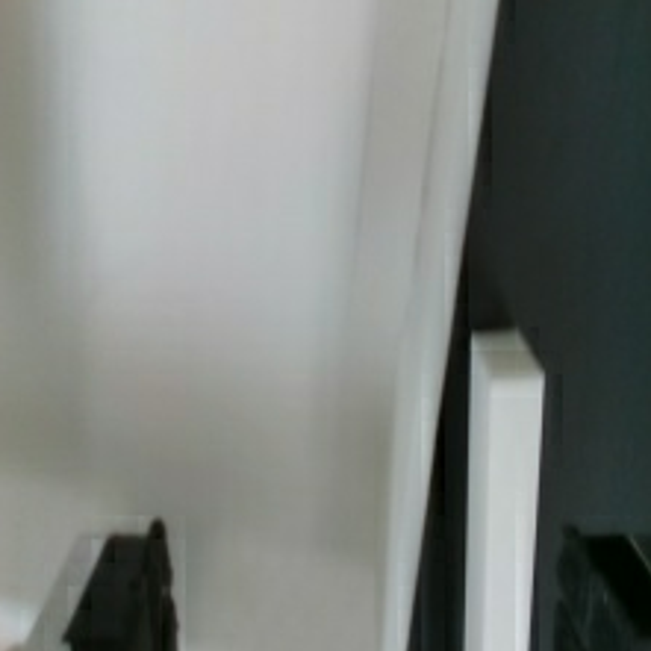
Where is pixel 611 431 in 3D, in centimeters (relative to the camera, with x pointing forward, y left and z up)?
(22.0, -13.5, -2.8)

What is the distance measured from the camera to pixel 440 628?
242 mm

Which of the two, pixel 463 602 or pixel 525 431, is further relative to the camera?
pixel 463 602

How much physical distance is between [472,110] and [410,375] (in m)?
0.07

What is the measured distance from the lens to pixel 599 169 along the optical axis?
0.20 metres

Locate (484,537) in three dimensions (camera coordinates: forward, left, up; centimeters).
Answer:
(20.0, -6.8, -5.1)

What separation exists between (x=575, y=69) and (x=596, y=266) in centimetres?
5.0

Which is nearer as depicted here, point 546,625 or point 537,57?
point 537,57

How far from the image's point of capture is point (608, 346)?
0.697 feet

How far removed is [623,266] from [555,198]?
3.7 cm

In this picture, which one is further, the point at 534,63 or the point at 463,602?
the point at 463,602

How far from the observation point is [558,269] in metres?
0.21

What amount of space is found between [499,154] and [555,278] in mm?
42

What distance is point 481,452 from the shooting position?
0.20 metres

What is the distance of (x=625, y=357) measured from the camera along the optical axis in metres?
0.21

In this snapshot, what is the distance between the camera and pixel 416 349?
214 millimetres

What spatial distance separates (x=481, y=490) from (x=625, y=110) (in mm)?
109

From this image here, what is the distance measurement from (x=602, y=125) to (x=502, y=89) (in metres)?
0.04

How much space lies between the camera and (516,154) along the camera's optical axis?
0.650ft

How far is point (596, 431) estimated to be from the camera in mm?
220

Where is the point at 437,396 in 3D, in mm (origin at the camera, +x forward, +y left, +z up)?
(219, -53, -19)
